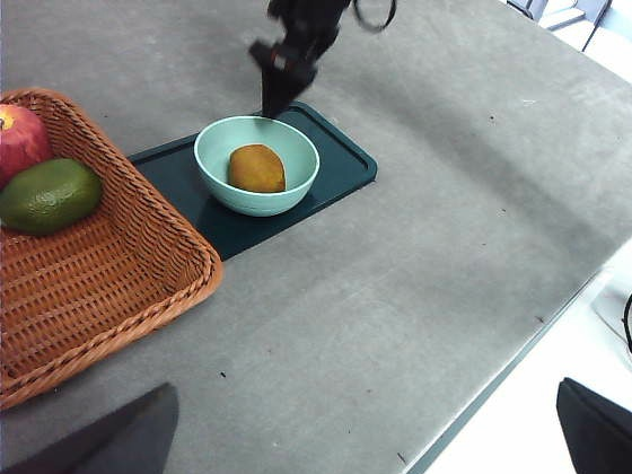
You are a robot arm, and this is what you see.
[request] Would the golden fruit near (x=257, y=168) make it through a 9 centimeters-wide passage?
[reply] Yes
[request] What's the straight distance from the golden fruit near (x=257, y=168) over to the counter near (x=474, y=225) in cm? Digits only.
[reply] 25.7
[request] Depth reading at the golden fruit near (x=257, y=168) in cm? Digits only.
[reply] 51.2
